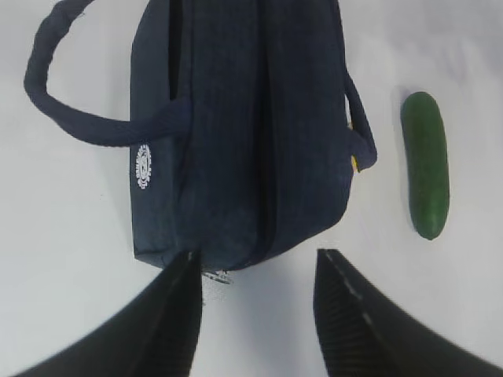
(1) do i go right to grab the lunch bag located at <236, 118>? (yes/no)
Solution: no
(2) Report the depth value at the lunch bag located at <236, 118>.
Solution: 7.9 inches
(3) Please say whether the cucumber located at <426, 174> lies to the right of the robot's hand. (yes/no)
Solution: yes
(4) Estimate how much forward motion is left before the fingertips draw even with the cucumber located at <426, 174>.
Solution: 11.7 inches
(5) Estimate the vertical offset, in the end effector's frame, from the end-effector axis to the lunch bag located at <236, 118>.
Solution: up by 1.1 inches
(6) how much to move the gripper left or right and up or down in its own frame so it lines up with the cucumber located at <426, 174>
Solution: right by 7.4 inches, down by 3.1 inches
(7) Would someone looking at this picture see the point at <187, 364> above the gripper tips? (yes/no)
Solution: no
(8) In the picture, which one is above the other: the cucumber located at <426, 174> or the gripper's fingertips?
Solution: the cucumber located at <426, 174>
